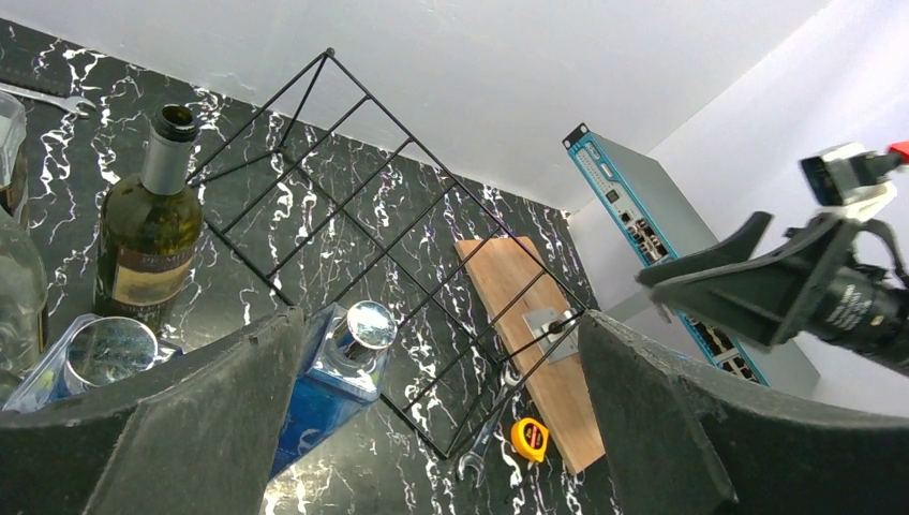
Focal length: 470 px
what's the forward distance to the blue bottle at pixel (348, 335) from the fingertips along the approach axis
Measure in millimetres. 64
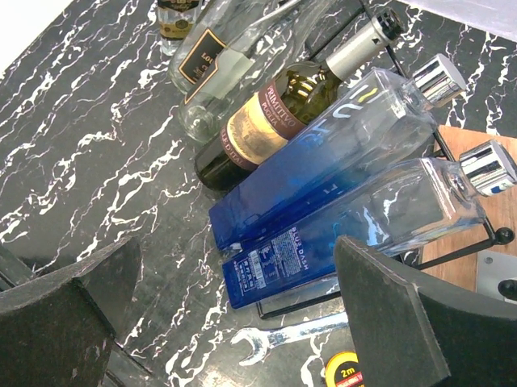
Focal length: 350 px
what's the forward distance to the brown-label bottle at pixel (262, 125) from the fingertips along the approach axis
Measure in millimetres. 226
